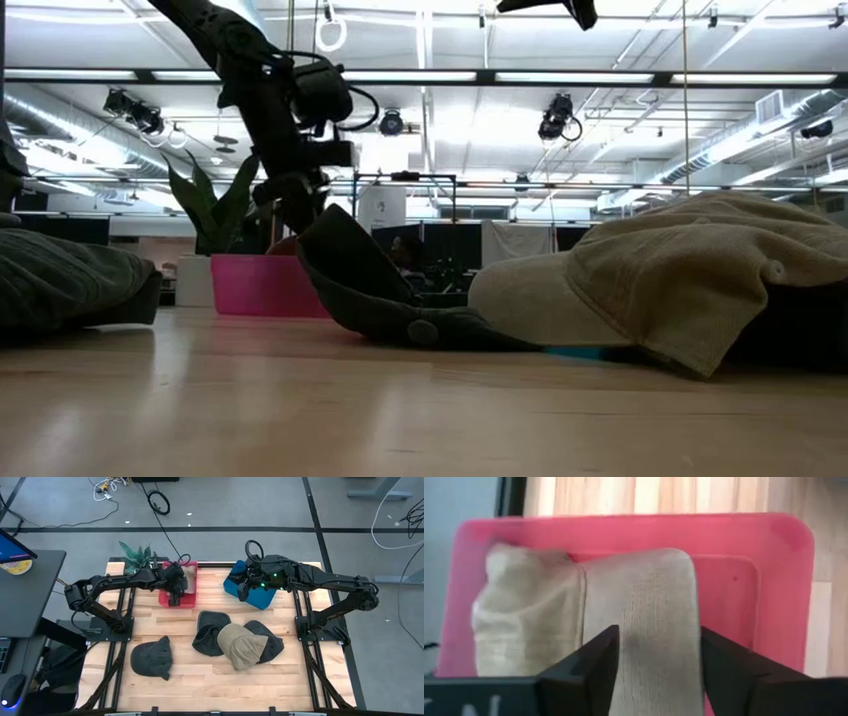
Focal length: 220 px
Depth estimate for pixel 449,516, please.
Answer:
27.4 centimeters
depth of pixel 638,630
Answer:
10.8 centimeters
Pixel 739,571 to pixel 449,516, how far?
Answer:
35.1 centimeters
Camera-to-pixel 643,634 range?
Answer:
10.7 centimeters
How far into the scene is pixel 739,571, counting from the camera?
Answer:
17.7 centimeters
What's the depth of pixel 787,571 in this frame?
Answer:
16.6 centimeters
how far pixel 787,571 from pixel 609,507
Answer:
16.9 centimeters
